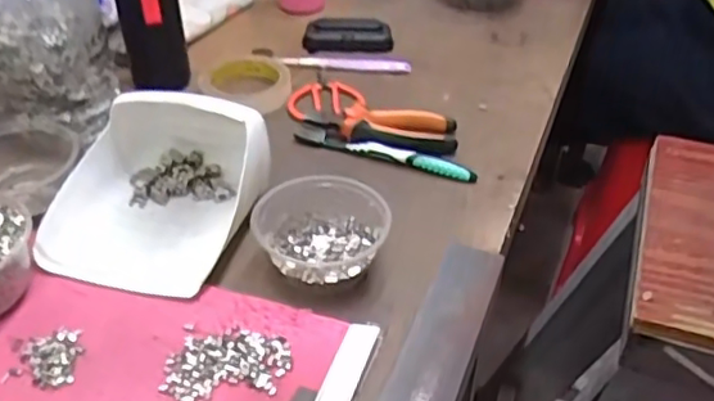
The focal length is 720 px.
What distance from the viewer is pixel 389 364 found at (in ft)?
1.710

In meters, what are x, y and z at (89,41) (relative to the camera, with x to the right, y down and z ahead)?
(-0.254, -0.150, 0.697)

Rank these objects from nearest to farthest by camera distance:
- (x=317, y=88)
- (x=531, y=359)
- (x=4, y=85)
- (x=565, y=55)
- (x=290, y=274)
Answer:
(x=290, y=274)
(x=4, y=85)
(x=317, y=88)
(x=565, y=55)
(x=531, y=359)

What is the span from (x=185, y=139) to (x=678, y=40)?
96.9cm

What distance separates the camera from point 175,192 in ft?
2.143

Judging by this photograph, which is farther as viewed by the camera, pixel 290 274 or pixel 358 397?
pixel 290 274

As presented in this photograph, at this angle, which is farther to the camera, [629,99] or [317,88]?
[629,99]

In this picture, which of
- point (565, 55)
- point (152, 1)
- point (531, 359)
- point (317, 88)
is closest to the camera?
point (152, 1)

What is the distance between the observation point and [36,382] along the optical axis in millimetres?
485

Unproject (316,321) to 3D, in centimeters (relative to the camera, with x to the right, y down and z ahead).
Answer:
(-3.0, 9.0, 53.0)

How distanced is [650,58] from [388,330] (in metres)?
0.968

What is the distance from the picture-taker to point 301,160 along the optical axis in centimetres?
72.0

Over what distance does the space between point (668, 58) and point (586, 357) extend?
56.9cm

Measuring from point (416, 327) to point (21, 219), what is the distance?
30.4 cm

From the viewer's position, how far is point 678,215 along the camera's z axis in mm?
707

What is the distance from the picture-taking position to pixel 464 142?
73.3 cm

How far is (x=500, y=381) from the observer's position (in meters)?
1.193

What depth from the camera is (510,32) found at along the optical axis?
36.96 inches

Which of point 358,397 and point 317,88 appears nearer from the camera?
point 358,397

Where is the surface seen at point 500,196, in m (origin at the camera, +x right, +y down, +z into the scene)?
(0.133, -0.004, 0.668)

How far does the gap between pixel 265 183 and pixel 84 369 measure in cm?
22.3

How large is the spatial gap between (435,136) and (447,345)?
0.874ft

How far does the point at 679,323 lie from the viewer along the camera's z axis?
0.596 m
